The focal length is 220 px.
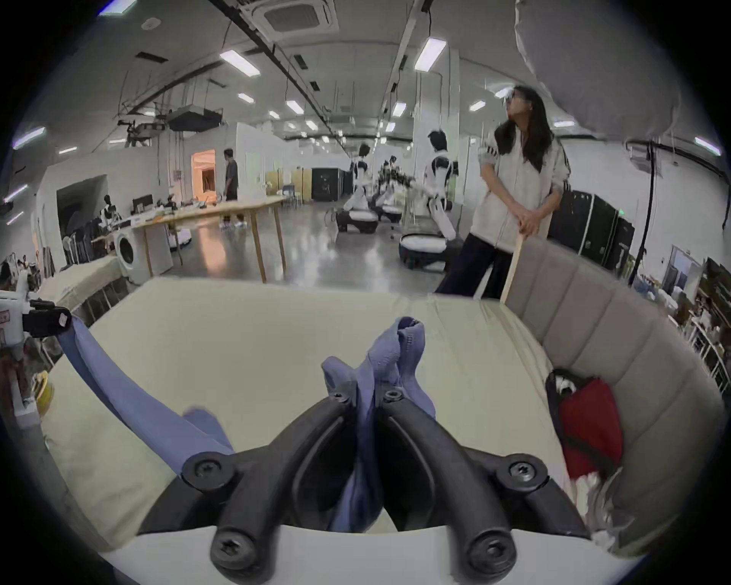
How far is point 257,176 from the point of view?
575.5 cm

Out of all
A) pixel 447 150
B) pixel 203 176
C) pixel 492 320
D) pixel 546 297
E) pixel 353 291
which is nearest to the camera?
pixel 546 297

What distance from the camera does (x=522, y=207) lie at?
0.729 metres

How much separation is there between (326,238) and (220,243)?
193.4cm

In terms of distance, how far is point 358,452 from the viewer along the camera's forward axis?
0.085 meters

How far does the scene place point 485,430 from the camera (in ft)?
1.193

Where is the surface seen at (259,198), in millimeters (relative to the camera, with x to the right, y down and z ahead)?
(-902, -795, 1574)

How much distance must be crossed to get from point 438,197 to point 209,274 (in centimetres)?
262.5

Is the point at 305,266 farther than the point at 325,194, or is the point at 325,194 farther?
the point at 325,194

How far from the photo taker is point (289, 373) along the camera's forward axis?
1.646 ft

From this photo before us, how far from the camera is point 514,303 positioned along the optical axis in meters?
0.777

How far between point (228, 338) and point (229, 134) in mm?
7277

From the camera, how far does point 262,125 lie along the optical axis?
5289 millimetres

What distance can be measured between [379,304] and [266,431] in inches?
23.13

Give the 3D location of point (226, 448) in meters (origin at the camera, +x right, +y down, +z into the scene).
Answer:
(-0.275, 0.309, 0.294)

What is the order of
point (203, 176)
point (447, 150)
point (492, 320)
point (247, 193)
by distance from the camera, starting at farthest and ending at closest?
1. point (203, 176)
2. point (447, 150)
3. point (247, 193)
4. point (492, 320)

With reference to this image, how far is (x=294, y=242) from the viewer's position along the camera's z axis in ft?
10.432

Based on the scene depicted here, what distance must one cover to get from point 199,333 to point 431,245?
2.110 meters

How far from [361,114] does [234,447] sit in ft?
27.468

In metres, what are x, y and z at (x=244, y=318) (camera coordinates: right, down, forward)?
(-0.430, 0.094, 0.685)

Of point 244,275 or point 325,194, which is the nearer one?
point 244,275

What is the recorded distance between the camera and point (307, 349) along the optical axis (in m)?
0.586
